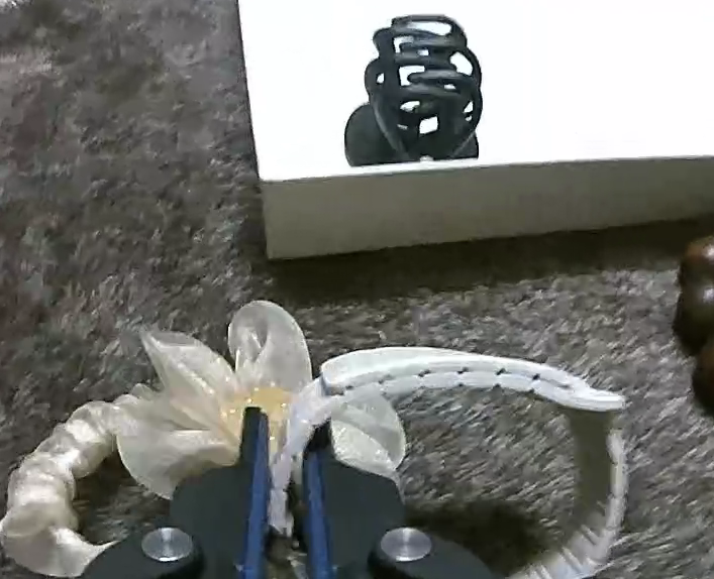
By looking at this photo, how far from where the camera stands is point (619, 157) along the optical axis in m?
0.172

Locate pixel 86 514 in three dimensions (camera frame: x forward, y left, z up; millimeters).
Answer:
(136, 65, -56)

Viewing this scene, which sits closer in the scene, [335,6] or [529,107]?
[529,107]

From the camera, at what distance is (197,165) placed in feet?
0.695

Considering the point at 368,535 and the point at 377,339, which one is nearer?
the point at 368,535

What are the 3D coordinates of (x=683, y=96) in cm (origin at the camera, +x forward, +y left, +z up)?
(25.6, -15.6, 8.8)

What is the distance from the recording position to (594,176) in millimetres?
177

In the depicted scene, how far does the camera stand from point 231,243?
19.1 cm

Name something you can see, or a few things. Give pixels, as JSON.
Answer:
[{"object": "white headband", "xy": [471, 381]}]

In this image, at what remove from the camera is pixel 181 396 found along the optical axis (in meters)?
0.127

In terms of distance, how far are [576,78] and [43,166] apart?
0.225 meters

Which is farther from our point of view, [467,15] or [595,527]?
[467,15]

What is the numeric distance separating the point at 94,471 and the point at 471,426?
9.7 cm

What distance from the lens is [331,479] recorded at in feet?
0.321

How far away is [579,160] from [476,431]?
0.081m

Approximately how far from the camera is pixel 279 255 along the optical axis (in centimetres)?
18.3

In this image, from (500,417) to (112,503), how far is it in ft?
0.331

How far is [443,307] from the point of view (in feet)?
0.590
